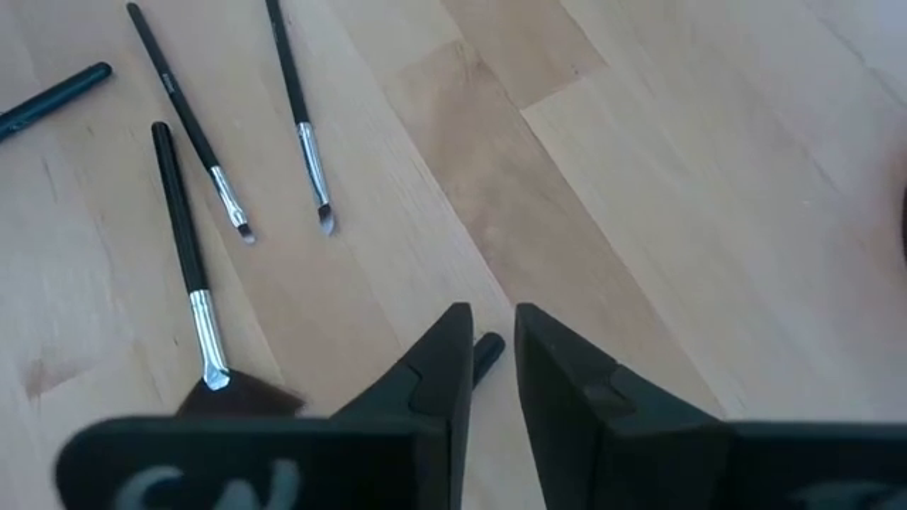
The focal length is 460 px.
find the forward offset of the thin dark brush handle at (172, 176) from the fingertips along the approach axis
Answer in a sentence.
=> The along-axis distance from the fingertips to the thin dark brush handle at (172, 176) works out to 105 mm.
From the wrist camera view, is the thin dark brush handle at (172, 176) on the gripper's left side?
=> Yep
